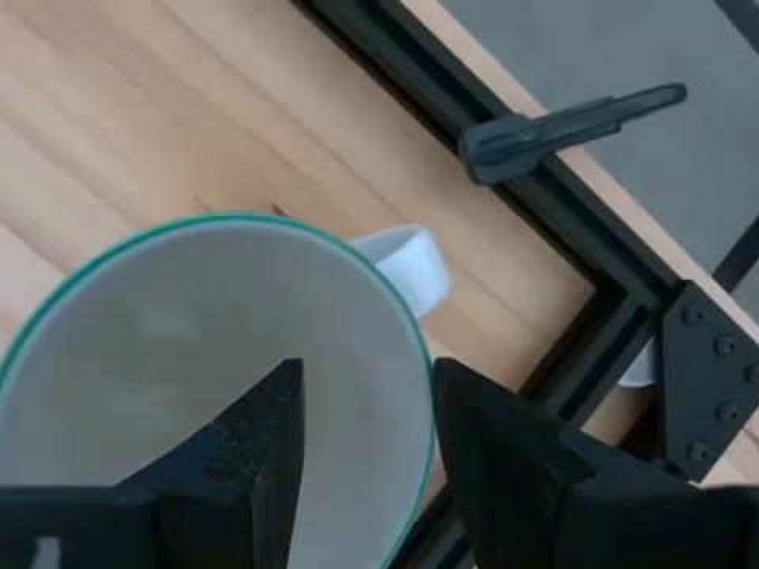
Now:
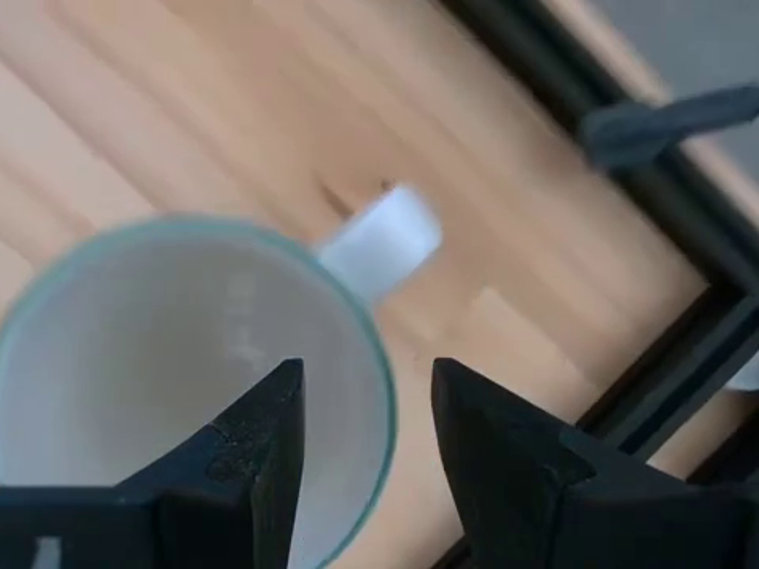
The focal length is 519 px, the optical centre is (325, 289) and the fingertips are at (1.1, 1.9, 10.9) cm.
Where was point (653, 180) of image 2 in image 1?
[533, 189]
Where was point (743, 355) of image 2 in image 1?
[631, 353]
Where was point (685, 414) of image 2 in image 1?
[585, 413]
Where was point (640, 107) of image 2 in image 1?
[516, 120]
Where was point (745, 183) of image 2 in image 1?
[618, 191]
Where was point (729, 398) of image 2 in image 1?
[622, 395]
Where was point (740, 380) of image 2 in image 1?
[630, 377]
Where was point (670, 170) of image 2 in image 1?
[548, 180]
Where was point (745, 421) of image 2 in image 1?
[639, 417]
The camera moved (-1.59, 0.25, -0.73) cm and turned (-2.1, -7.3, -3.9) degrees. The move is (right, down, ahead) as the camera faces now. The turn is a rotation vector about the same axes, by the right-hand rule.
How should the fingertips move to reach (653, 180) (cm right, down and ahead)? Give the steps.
Match in image 1: (533, 189)
Lens distortion: small
Corrected for the turn = (533, 189) rotated by (2.1, 7.3, 3.9) degrees = (624, 180)
Disparity in x = 624 - 653 = -29 px
Pixels from centre = 624 - 325 = 299 px
Depth = (focal length · move right - pixels from centre · move ahead) / disparity = (519 · (-1.59) - 299 · (-0.73)) / (-29) = (-825.21 - (-218.27)) / (-29) = -606.94 / (-29) = 20.9 cm
Right of the camera = (x - centre x) · depth / focal length = (653 - 325) · 20.9 / 519 = 13.2 cm
Down from the camera = (y - centre y) · depth / focal length = (180 - 289) · 20.9 / 519 = -4.4 cm
From the fingertips = (right, down, depth) - fingertips = (13.2, -4.4, 20.9) - (1.1, 1.9, 10.9) = (12.1, -6.3, 10.0) cm
Between the fingers? no
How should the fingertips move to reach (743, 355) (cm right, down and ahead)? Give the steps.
Match in image 1: (631, 353)
Lens distortion: small, but the parallax is too slight for a reliable depth
Depth ≈ 20.9 cm
Right of the camera ≈ 17.1 cm
Down from the camera ≈ 2.7 cm
From the fingertips = (right, down, depth) - fingertips = (17.1, 2.7, 20.9) - (1.1, 1.9, 10.9) = (16.0, 0.8, 10.0) cm
Between the fingers? no
